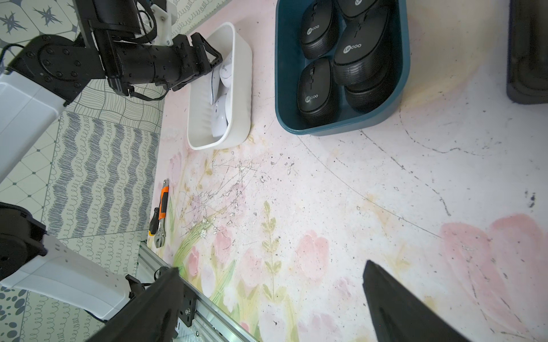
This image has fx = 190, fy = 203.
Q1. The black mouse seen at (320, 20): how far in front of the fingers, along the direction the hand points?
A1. 29.1cm

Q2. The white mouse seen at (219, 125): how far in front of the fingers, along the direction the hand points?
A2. 37.5cm

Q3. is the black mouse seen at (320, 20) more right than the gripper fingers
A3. Yes

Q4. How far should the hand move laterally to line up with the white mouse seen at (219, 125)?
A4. Left 12.2cm

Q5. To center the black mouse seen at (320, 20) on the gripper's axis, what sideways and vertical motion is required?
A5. Right 7.2cm and up 14.4cm

